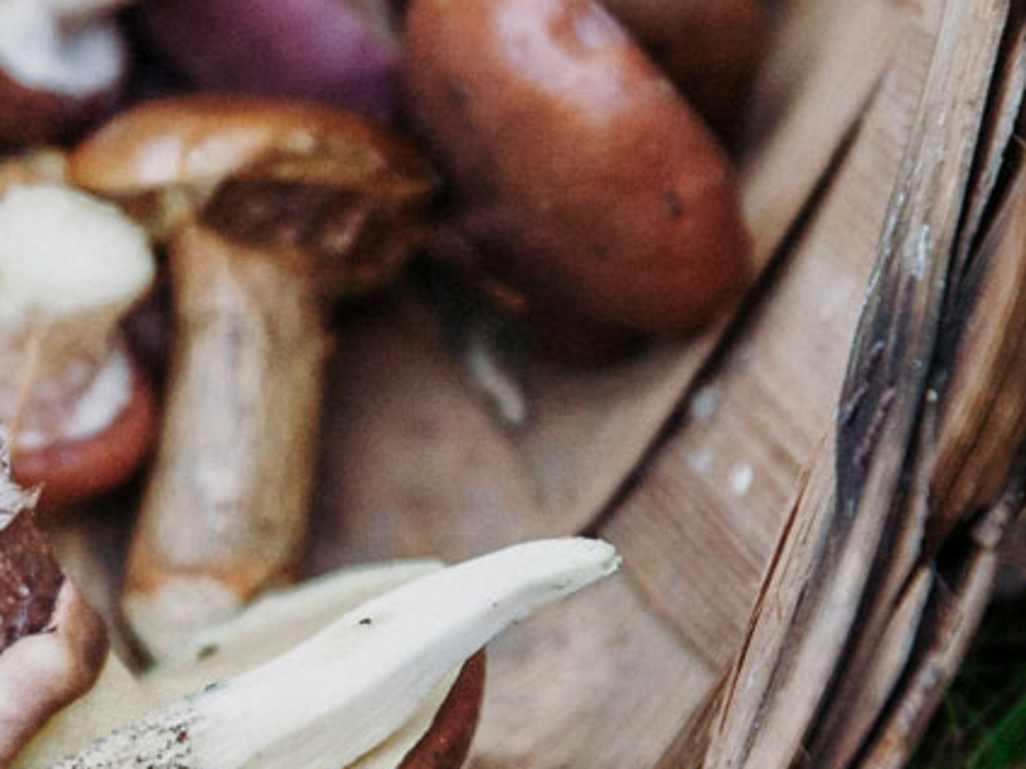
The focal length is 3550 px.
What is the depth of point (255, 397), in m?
0.447
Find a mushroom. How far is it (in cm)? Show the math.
Pixel: (248, 325)
Opposite edges: (168, 656), (281, 97)
Size in the image = √((281 − 168)² + (656 − 97)²) = 570 px
True size ≈ 7.2 cm
Distance from the camera = focal length × true size ÷ size in the image = 3550 × 7.2 ÷ 570 = 44.8 cm
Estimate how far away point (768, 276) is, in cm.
44.8
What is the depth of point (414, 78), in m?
0.448
